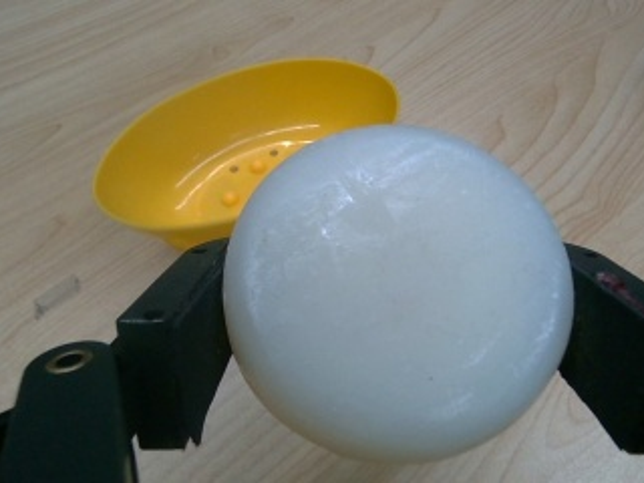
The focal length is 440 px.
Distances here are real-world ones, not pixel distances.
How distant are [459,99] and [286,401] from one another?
0.794 ft

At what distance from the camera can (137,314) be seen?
68 millimetres

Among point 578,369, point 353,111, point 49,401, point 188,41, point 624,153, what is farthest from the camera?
point 188,41

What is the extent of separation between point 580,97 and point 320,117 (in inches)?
6.66

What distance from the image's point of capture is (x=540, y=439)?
0.17m

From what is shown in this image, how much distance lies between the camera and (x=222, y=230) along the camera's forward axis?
0.16 meters

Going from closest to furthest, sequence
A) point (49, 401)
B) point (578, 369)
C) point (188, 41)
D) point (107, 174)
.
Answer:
point (49, 401)
point (578, 369)
point (107, 174)
point (188, 41)

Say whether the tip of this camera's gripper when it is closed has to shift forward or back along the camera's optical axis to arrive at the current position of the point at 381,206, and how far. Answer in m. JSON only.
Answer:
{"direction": "back", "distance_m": 0.044}

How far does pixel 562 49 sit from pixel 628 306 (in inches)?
10.97

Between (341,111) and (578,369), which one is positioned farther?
(341,111)

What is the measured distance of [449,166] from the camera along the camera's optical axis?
7.2cm

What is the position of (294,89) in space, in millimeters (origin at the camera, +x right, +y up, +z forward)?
(-12, 71, 204)

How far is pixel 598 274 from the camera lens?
77 mm

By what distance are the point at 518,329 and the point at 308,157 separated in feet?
0.14

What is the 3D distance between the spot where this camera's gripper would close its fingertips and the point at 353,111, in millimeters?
113

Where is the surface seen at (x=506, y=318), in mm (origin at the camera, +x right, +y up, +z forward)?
(28, -12, 65)

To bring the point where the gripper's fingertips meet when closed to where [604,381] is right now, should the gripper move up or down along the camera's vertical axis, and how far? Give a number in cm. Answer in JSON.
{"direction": "down", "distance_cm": 1.7}

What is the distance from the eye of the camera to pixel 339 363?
63mm

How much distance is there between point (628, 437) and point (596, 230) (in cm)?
17.6

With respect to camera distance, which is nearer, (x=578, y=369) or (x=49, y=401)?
(x=49, y=401)

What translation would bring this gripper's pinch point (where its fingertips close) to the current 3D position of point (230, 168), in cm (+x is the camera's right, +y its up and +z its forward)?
(-5.8, 4.2, 9.4)

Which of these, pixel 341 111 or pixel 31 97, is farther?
pixel 31 97

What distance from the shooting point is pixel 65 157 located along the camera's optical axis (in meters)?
0.24

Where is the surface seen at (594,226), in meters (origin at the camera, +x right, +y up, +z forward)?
(0.140, 0.008, 0.216)

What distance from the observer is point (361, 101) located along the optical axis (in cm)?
19.9

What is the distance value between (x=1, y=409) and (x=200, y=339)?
16.0cm

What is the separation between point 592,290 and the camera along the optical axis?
7.5 centimetres
